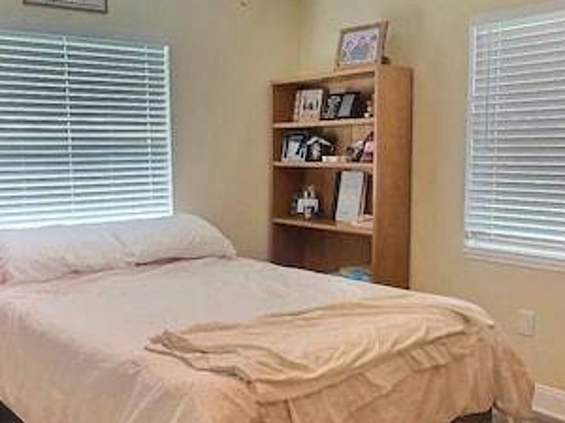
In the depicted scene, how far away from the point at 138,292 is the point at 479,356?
1.35 metres

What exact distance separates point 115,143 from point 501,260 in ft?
7.05

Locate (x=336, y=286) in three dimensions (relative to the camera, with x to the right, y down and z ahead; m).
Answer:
(0.22, 0.33, 2.79)

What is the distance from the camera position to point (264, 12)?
163 inches

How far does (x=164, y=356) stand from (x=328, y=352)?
0.48 metres

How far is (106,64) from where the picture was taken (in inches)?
138

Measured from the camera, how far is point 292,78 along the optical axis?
4.11 m

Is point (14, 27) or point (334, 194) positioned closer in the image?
point (14, 27)

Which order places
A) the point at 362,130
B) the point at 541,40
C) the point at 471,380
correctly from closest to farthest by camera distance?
the point at 471,380 < the point at 541,40 < the point at 362,130

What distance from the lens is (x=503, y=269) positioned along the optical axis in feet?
10.9

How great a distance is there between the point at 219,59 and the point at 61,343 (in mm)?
2313

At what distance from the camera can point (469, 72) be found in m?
3.40

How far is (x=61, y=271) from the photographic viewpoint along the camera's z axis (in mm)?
2925

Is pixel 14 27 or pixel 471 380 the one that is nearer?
pixel 471 380

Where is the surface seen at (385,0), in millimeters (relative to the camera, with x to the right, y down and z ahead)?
(573, -1204, 3776)

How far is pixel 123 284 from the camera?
9.16 feet

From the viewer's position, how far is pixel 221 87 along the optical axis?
3.96 meters

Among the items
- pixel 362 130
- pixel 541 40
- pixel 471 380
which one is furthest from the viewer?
pixel 362 130

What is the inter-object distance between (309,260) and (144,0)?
1966mm

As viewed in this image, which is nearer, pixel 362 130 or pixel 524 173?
pixel 524 173

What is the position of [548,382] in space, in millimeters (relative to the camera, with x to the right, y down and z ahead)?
(1263, 824, 3183)

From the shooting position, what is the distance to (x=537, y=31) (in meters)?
3.15

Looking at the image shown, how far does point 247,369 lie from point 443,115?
2.25 meters
